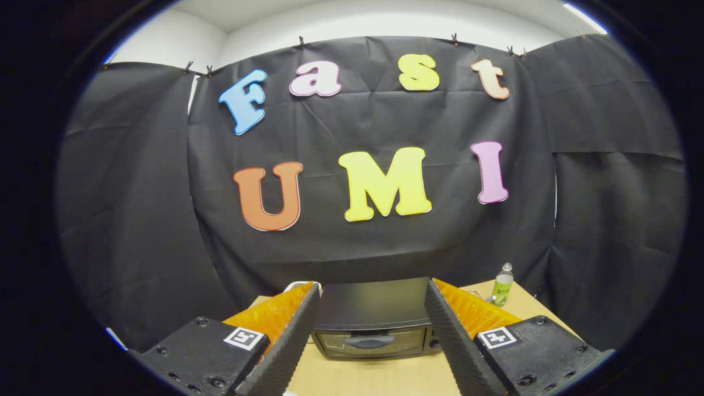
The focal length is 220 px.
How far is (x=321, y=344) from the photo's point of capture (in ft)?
1.272

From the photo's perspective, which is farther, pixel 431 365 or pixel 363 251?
pixel 363 251

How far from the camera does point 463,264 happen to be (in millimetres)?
782

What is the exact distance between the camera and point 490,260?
2.557 ft

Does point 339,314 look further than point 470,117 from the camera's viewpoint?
No

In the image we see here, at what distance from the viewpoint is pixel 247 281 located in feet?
2.777

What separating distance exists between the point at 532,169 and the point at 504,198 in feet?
0.842

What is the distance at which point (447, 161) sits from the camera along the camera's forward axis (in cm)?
81.1

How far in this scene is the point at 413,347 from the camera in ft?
1.220

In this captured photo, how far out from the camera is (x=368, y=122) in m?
0.832

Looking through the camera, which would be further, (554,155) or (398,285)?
(554,155)

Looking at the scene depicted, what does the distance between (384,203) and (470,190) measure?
0.359 meters

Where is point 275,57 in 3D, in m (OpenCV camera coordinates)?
(-0.408, -0.810, 0.823)

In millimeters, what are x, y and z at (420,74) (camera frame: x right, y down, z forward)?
(292, -653, 804)

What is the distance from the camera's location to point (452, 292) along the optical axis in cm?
11.3

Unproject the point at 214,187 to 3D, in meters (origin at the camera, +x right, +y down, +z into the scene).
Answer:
(-0.628, -0.064, 0.848)

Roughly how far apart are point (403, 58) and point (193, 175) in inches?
45.62

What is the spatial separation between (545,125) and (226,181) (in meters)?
1.574

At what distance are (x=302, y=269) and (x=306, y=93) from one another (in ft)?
2.766

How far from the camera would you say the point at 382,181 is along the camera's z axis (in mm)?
822

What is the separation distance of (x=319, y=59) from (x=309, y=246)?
38.11 inches
